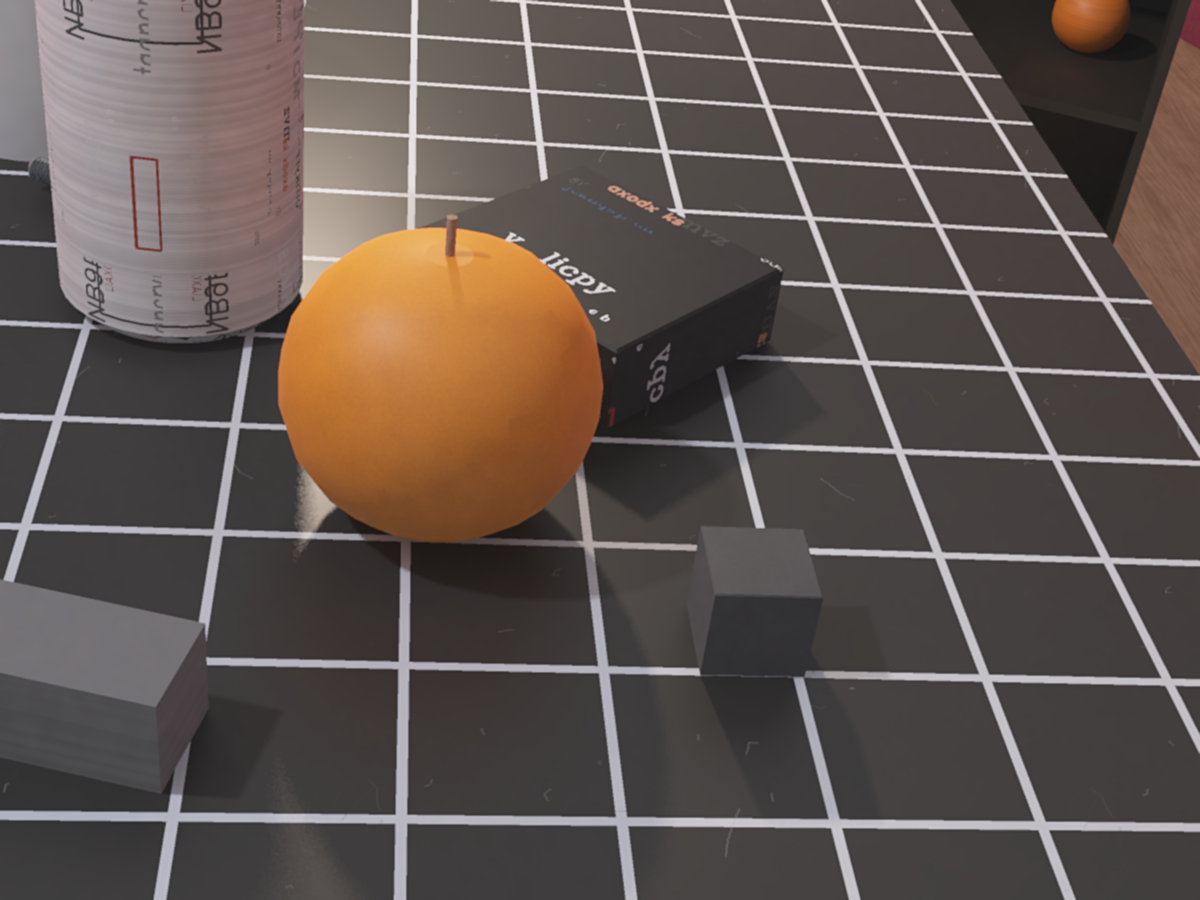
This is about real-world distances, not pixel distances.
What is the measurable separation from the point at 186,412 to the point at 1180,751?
10.94 inches

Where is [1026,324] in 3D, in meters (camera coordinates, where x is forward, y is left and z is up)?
(0.568, -0.143, 0.042)

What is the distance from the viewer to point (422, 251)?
41.2 centimetres

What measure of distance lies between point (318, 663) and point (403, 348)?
0.077 metres

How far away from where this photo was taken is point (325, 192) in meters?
0.591

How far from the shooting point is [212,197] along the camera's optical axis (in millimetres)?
474

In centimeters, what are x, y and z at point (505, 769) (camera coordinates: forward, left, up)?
(37.9, 2.1, -7.2)

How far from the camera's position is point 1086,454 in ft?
1.667

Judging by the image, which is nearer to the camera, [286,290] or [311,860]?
[311,860]

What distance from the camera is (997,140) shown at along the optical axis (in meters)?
0.689

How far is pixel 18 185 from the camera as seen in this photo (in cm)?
57.2

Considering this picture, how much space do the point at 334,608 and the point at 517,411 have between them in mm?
69

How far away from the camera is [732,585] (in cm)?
39.9

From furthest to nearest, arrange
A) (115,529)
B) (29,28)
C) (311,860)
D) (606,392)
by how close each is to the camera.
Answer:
1. (29,28)
2. (606,392)
3. (115,529)
4. (311,860)

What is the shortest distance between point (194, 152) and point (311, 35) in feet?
0.833

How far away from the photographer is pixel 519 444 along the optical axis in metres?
0.403

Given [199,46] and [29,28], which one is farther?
[29,28]

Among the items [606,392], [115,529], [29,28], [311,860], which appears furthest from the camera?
[29,28]

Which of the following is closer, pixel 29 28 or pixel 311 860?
pixel 311 860

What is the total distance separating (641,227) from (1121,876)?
0.253m

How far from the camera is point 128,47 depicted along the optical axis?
17.49 inches

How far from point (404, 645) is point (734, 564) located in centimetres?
8.2

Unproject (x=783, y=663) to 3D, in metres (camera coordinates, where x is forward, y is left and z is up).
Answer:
(0.411, -0.045, -0.052)
